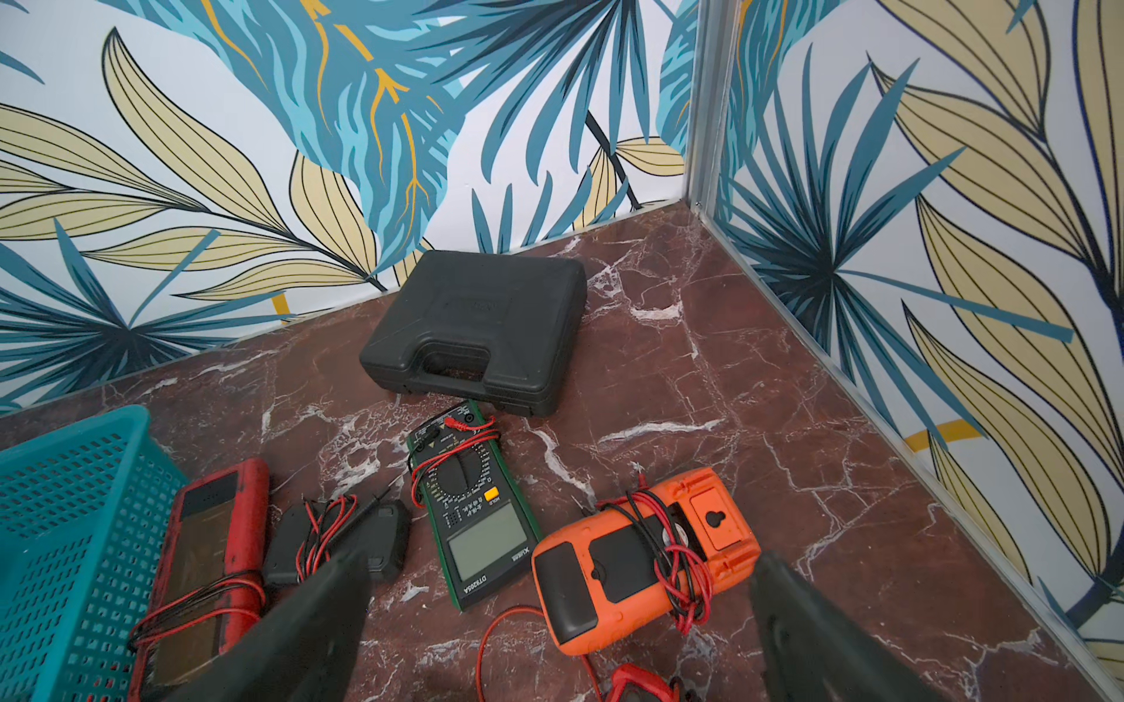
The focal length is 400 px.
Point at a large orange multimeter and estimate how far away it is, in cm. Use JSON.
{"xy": [603, 595], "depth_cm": 28.7}
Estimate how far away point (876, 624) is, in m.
0.295
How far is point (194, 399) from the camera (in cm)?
54.4
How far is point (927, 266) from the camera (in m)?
0.335
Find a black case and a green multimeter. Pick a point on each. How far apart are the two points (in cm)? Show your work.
Black case: pixel (477, 327), depth ≈ 44.6 cm
Green multimeter: pixel (486, 527), depth ≈ 35.3 cm
Gap across the image ≈ 17.3 cm
Depth gap = 44.6 − 35.3 = 9.3 cm
Straight-line distance = √(gap across the image² + depth gap²) = √(17.3² + 9.3²) = 19.6 cm
